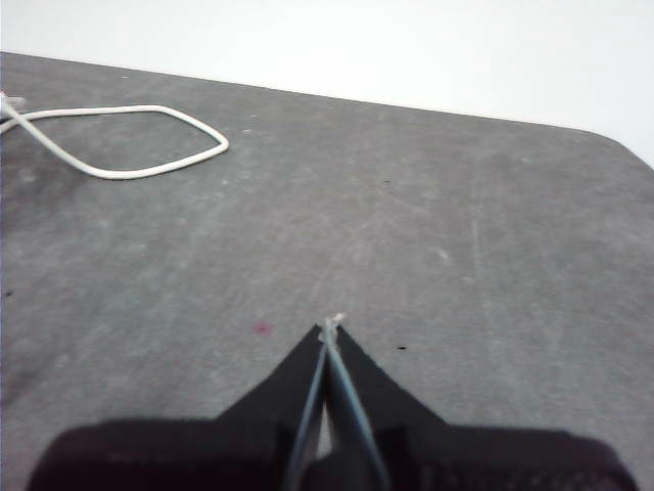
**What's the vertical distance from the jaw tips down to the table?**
The drop is 5 in.

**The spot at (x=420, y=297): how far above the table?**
It's 0 in up.

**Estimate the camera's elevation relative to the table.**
It's 8 in up.

